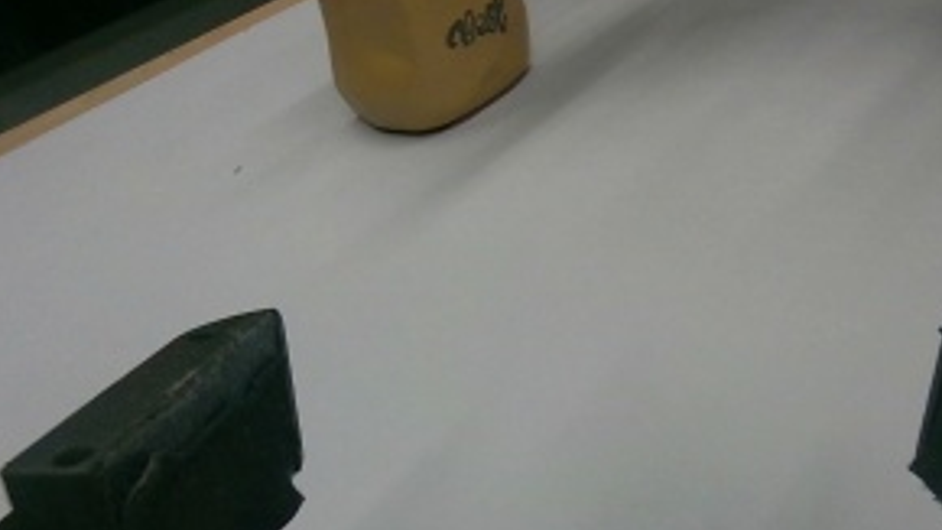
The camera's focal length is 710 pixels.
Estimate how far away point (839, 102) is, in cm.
25.6
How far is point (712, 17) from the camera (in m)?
0.324
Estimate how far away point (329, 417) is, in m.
0.186
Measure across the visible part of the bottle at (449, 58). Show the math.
Actual size ~ 7.9 cm
Edge pixels: (332, 58), (527, 58)
Apparent size = 527 - 332 = 195 px
